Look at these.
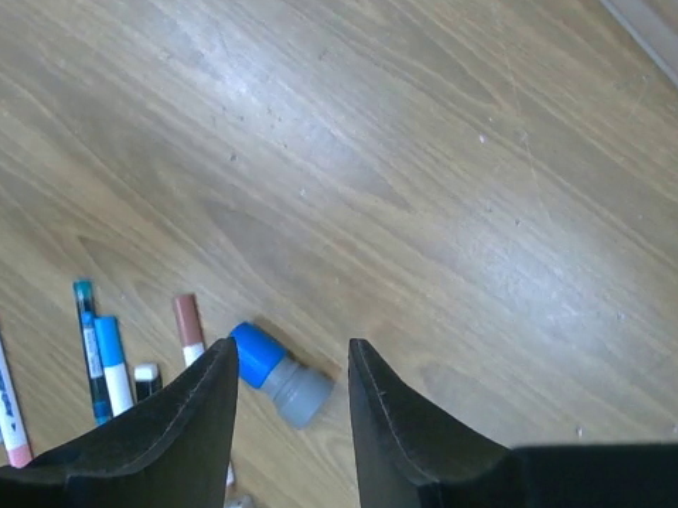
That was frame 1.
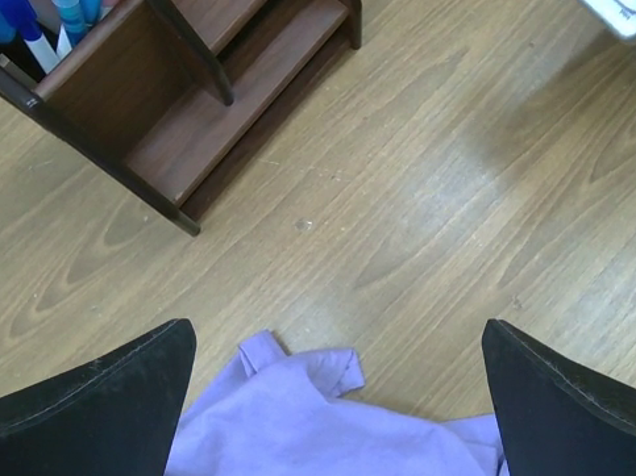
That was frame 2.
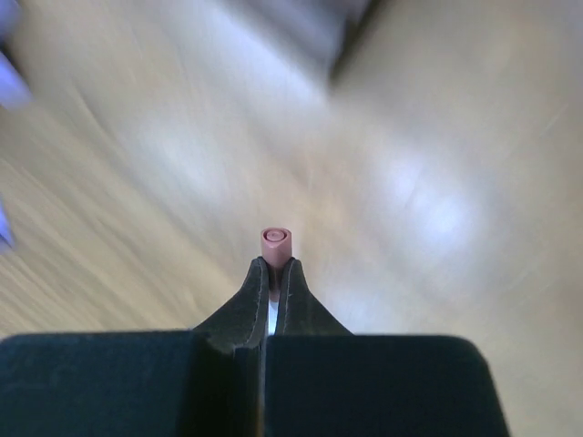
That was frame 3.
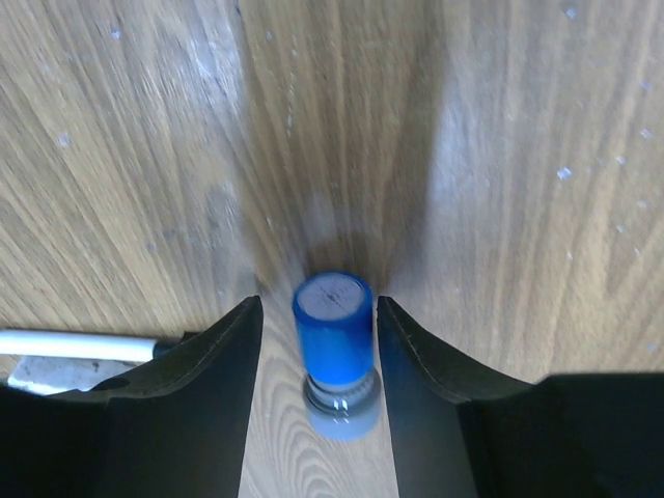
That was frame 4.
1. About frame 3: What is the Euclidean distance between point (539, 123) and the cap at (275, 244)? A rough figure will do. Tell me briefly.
Just about 9 inches.
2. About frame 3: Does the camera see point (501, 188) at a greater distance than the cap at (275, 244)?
Yes.
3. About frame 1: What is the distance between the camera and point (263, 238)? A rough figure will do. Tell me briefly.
The camera is 13 inches from point (263, 238).
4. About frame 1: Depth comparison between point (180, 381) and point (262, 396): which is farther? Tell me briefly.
The more distant is point (262, 396).
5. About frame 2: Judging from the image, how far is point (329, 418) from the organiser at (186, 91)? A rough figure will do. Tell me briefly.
About 9 inches.
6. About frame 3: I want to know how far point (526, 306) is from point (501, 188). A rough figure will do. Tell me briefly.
I get 4 inches.
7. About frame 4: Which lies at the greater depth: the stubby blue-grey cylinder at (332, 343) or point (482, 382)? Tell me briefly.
The stubby blue-grey cylinder at (332, 343) sits farther back.
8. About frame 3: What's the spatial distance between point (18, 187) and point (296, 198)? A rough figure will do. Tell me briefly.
Approximately 9 inches.
